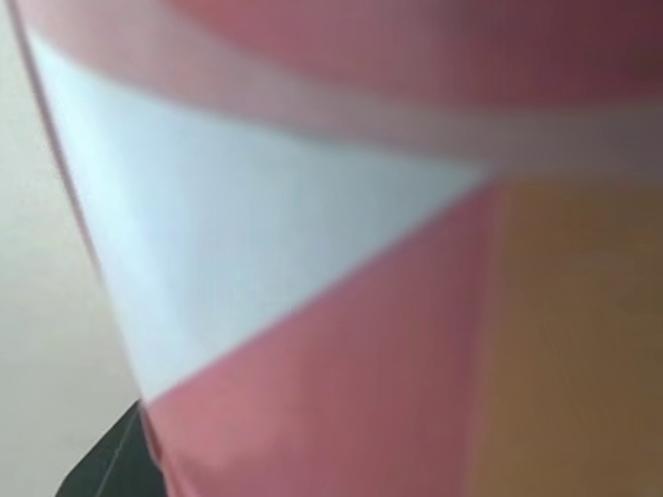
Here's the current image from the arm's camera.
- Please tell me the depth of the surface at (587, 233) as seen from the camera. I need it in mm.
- 50 millimeters.
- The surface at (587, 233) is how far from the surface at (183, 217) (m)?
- 0.035 meters.
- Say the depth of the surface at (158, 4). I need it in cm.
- 6.4 centimeters.
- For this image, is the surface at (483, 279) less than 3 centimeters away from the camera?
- No.
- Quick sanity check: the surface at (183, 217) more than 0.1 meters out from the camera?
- No.
